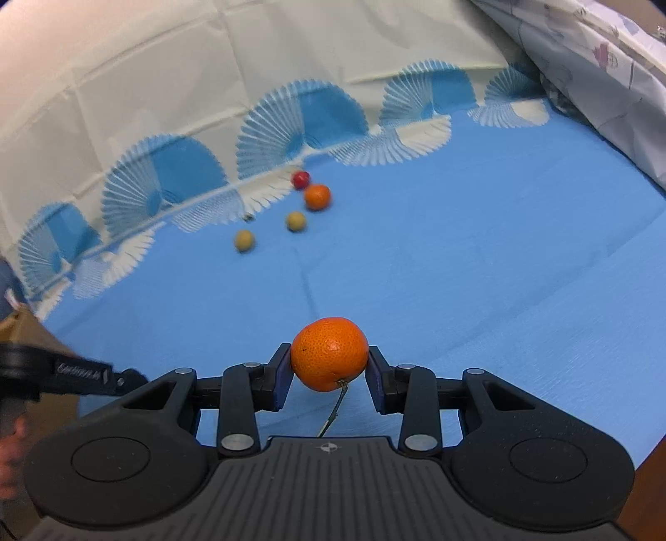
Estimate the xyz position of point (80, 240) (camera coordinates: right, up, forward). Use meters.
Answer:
(-0.531, 0.083, 0.502)

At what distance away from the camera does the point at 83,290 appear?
478 mm

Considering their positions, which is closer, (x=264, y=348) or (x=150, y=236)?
(x=264, y=348)

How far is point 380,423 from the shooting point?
0.694 feet

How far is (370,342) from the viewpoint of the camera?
0.264m

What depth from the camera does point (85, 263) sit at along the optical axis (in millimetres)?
524

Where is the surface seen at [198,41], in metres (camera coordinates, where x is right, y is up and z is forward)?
(-0.242, 0.438, 0.410)

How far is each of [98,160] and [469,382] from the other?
668 millimetres

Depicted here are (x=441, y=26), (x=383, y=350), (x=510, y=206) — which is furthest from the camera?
(x=441, y=26)

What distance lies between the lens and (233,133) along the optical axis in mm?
516

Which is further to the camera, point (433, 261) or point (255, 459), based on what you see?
point (433, 261)

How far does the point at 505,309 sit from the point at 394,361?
110 millimetres

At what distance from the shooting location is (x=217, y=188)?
557 millimetres

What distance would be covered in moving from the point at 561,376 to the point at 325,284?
0.244 metres

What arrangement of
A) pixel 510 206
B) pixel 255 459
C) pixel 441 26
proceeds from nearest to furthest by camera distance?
pixel 255 459 → pixel 510 206 → pixel 441 26

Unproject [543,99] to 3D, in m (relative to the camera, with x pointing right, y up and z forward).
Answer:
(0.533, 0.451, 0.543)

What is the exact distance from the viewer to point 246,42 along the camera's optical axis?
0.436m

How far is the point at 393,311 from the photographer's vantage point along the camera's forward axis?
28.1 centimetres

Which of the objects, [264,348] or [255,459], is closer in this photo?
[255,459]

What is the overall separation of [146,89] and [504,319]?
653 millimetres

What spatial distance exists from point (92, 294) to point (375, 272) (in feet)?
1.664

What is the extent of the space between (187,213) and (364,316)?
416 millimetres

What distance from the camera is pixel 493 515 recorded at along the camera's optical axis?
0.111 feet
